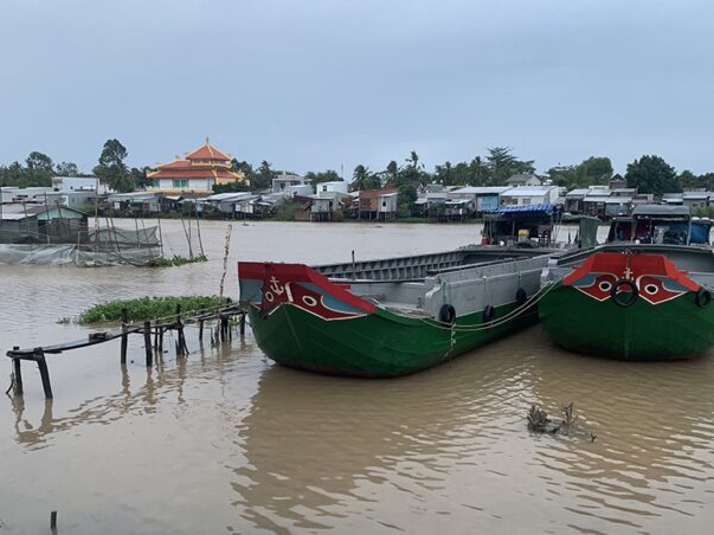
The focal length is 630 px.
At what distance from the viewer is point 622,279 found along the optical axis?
10615 millimetres

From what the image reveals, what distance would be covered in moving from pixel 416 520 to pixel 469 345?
620 cm

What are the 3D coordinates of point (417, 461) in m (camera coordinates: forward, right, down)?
(7.59, 0.72, 2.32)

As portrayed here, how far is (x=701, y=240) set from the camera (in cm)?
1800

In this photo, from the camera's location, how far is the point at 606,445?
8014 mm

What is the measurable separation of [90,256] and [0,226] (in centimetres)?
957

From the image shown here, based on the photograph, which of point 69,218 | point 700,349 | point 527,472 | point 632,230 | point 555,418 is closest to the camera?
point 527,472

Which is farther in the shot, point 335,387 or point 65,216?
point 65,216

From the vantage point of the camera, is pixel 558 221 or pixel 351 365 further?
pixel 558 221

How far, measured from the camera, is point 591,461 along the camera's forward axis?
7544mm

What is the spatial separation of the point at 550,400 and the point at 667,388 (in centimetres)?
208

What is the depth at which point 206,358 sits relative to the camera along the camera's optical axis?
40.1 ft

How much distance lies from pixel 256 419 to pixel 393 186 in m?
67.4

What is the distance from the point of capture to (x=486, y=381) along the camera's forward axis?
10.8 metres

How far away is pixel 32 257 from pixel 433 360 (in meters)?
22.6

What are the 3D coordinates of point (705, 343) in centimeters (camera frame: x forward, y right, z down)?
(1142, 620, 136)

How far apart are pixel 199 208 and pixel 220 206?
9.00 feet

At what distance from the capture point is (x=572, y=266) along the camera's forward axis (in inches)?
531

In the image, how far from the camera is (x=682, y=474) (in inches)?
286

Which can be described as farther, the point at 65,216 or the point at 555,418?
the point at 65,216

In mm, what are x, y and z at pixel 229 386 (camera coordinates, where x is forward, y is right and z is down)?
(10429, -2121, 1972)

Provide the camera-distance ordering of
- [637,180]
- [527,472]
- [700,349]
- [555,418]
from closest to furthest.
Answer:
[527,472], [555,418], [700,349], [637,180]

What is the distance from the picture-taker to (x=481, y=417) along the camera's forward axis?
29.7 ft
